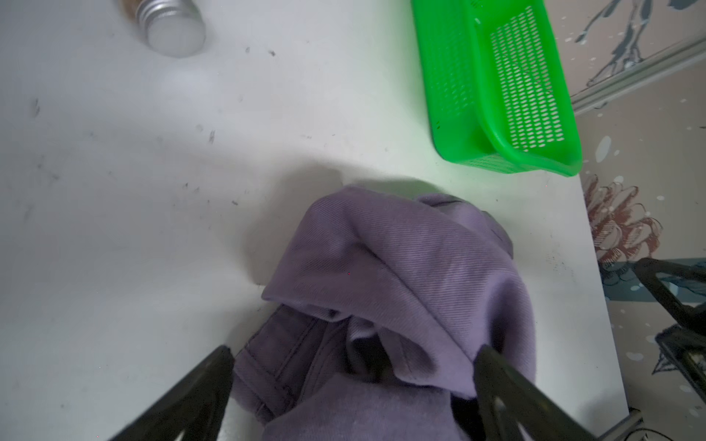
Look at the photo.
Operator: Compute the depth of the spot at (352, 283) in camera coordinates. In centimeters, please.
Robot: It's roughly 15.8 cm from the lens.
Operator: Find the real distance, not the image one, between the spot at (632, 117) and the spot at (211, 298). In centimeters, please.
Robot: approx 96.5 cm
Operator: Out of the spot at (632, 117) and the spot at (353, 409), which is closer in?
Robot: It's the spot at (353, 409).
